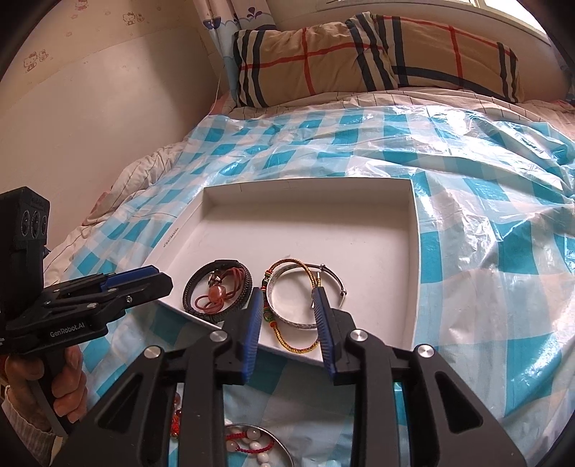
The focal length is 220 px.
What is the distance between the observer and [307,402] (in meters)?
0.124

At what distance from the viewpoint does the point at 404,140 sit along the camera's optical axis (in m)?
0.330

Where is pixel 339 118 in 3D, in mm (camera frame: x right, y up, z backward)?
(132, 321, -508)

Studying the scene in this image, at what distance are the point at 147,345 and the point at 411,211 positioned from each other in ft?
1.022

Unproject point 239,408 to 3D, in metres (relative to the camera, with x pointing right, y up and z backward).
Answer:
(-0.037, -0.127, -0.129)

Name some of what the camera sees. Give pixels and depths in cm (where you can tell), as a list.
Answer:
- silver bangle (300, 326)
- black braided bracelet (190, 287)
- gold braided cord bracelet (295, 347)
- shallow white tray (323, 233): 23.0 cm
- orange stone (215, 294): 19.6 cm

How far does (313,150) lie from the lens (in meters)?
0.385

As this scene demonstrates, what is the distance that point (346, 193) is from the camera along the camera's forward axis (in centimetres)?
23.7

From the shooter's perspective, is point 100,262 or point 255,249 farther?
point 100,262

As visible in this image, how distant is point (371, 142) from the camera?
36.7cm

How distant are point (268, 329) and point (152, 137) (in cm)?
96.7

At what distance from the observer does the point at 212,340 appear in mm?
74

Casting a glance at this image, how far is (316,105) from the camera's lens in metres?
0.659

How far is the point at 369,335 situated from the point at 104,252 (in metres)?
0.499

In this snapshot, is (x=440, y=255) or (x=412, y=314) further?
(x=440, y=255)

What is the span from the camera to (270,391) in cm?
13.5

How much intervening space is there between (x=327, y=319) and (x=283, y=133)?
1.833 feet
